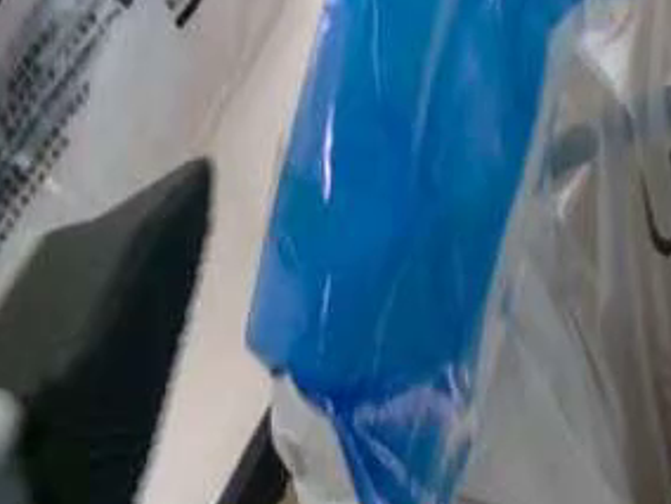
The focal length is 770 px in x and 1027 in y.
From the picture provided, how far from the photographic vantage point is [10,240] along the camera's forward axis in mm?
333

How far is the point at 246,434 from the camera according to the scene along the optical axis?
1.720 feet

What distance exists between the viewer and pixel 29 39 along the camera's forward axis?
1.035ft

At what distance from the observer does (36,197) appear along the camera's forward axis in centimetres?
33.5

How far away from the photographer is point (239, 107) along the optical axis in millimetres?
427

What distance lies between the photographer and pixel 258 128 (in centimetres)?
44.4

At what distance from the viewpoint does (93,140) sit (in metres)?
0.34

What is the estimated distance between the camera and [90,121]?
0.34 meters

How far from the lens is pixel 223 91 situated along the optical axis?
1.251 feet
